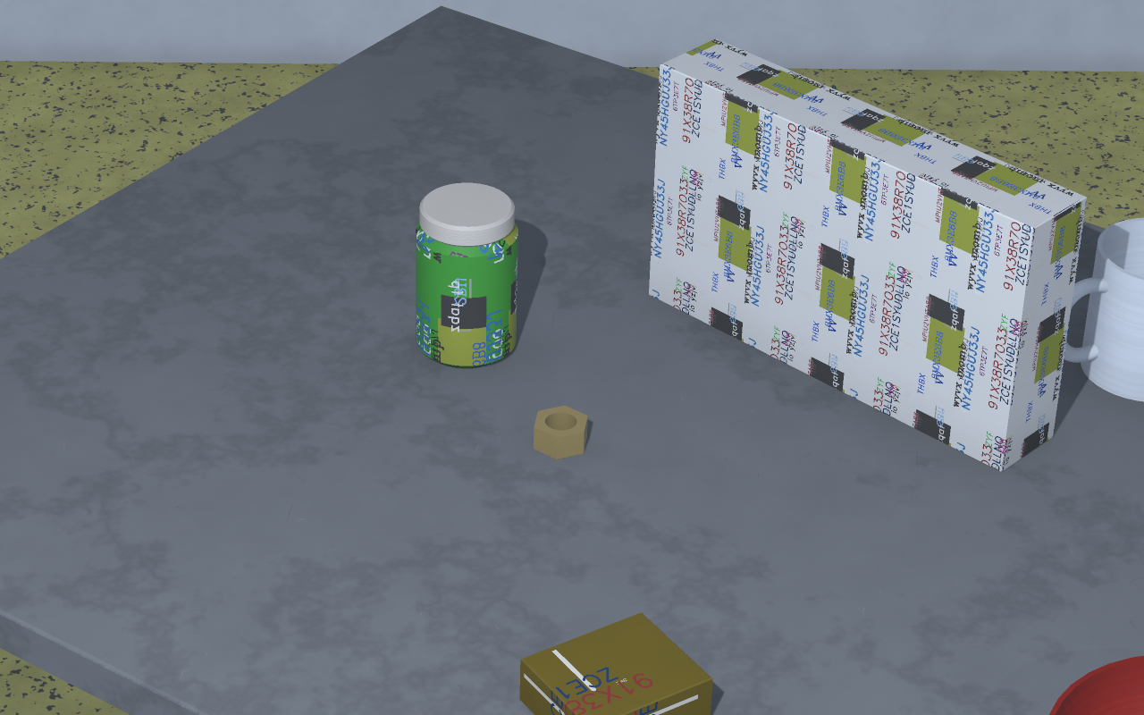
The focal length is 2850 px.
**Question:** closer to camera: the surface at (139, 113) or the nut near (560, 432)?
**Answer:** the nut near (560, 432)

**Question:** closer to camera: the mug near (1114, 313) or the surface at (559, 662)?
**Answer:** the surface at (559, 662)

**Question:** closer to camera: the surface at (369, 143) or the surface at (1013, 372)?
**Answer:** the surface at (1013, 372)

